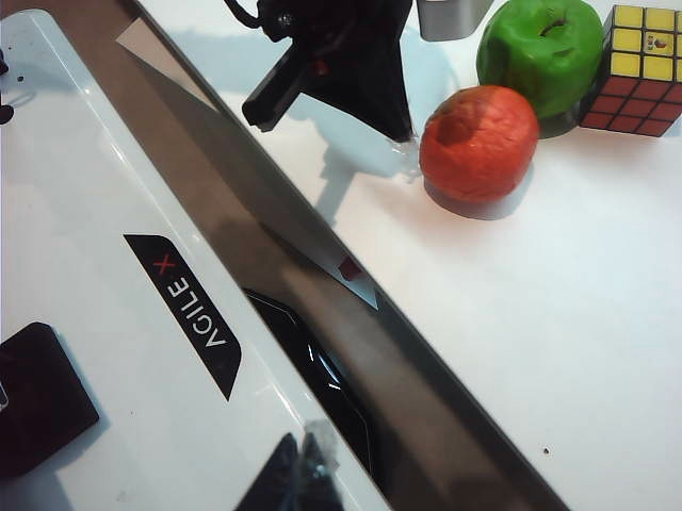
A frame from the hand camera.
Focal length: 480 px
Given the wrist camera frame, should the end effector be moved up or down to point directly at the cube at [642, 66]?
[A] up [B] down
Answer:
A
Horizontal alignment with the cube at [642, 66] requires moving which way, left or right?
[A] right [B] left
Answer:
A
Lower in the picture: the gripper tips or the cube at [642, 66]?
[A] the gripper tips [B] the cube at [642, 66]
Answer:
A
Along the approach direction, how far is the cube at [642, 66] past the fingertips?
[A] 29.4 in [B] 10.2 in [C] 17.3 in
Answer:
B
